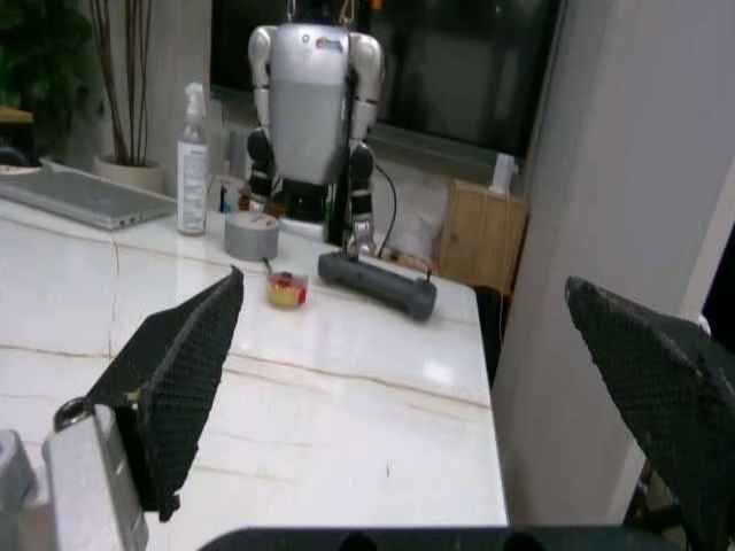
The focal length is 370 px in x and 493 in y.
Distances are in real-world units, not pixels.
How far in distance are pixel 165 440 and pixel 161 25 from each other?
10.244 ft

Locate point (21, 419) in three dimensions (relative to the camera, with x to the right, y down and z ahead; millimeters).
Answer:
(-295, 93, 314)

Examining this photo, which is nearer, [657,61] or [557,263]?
[657,61]

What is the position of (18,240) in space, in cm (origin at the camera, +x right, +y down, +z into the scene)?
(-54.7, -4.1, 57.9)

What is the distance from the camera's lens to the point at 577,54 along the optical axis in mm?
957

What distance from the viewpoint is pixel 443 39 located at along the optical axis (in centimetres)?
209.0

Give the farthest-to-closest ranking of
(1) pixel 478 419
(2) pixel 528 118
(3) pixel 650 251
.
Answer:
(2) pixel 528 118, (3) pixel 650 251, (1) pixel 478 419

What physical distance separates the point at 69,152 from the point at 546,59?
11.155 feet

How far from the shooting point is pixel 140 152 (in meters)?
2.613

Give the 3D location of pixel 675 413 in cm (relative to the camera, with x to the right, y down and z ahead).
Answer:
(7.1, 2.4, 8.4)

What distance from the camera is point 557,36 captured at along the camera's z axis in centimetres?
198.0

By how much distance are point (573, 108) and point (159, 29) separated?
2726mm

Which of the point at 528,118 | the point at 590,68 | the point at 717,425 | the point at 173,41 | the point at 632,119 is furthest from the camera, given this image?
the point at 173,41

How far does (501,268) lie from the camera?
2105mm

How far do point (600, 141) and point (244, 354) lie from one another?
766 mm

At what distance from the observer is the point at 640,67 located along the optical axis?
672mm

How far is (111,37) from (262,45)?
2.281 meters

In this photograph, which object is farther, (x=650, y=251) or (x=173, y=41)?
(x=173, y=41)

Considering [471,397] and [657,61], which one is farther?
[657,61]

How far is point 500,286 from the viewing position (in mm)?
2123

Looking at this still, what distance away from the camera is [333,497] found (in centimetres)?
31.3

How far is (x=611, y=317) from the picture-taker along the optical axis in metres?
0.102

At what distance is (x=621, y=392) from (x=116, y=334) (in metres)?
0.496
